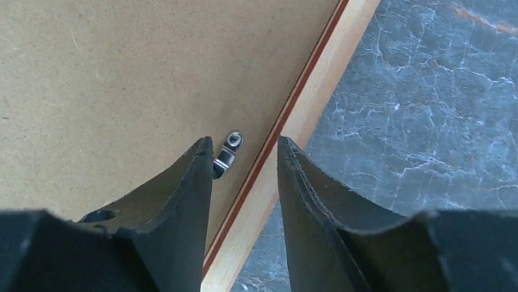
Query: Please report the distance between the fingertips and the small metal clip.
Result: about 24 millimeters
